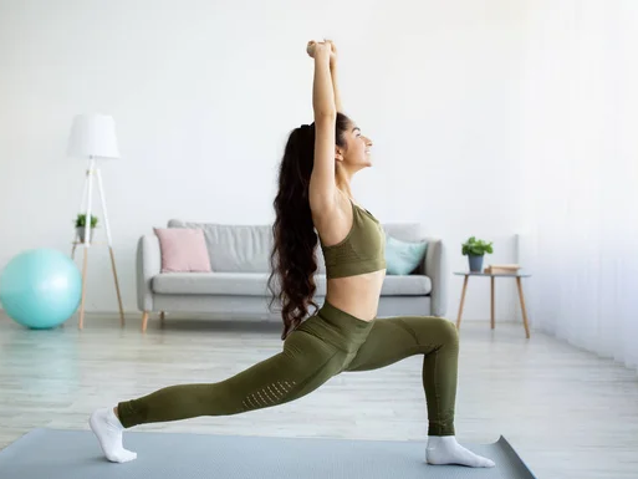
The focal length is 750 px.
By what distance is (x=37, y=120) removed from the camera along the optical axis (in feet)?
20.8

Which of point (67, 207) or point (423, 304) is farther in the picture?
point (67, 207)

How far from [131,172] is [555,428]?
4433mm

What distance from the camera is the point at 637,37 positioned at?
408cm

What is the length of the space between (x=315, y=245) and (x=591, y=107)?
10.3 ft

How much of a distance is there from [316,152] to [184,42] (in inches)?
186

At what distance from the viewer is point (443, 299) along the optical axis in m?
5.18

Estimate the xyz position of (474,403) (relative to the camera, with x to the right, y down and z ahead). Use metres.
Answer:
(0.66, 0.70, 3.23)

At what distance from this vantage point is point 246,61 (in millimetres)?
6288

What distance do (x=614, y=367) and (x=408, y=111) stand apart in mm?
2836

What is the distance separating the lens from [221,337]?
5.04m

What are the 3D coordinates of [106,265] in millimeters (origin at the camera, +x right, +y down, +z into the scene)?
(-1800, 221, 6318)

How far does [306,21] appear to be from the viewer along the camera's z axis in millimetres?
6257

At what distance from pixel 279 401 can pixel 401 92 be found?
457 centimetres

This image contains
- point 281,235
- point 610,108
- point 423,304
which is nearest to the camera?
point 281,235

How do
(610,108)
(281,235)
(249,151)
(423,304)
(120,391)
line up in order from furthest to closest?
(249,151), (423,304), (610,108), (120,391), (281,235)

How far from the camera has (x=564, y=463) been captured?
94.6 inches

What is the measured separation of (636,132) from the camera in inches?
161

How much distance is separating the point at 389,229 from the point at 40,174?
2991mm

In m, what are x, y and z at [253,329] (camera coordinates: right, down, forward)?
(-0.49, 0.66, 5.55)

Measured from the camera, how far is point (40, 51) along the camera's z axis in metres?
6.36

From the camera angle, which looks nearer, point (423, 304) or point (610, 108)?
point (610, 108)
